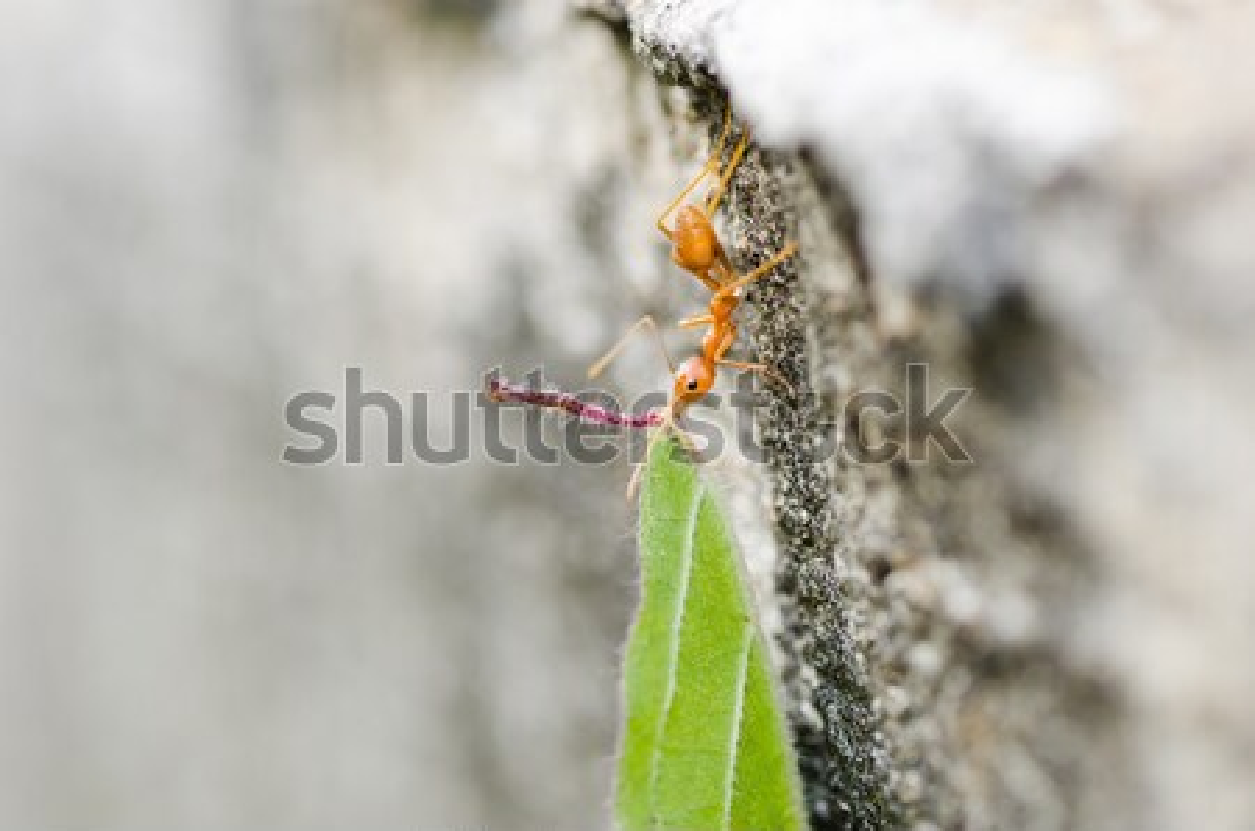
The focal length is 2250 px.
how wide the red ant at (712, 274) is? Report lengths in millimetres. 6 mm
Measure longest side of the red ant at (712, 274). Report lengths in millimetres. 13 mm
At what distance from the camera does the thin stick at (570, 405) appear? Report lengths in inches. 3.8 in
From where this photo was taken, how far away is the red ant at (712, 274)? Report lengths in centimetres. 8.9 cm
